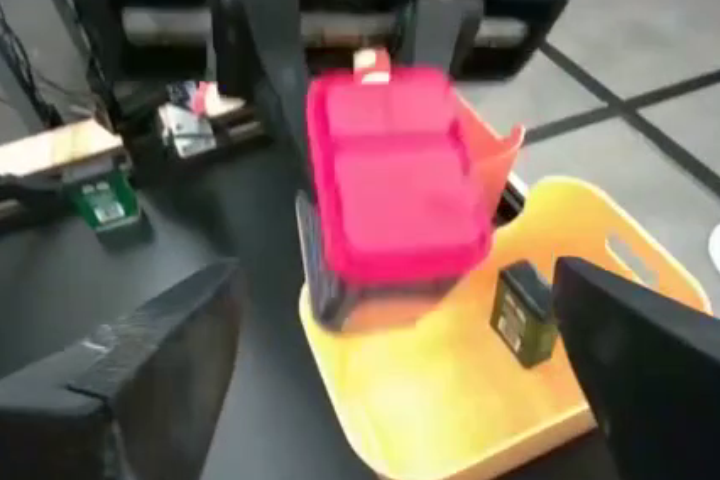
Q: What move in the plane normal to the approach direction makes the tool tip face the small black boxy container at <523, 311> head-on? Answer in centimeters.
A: 12.5 cm right, 19.6 cm down
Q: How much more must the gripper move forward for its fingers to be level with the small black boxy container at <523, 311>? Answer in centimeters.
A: Roughly 29.3 cm
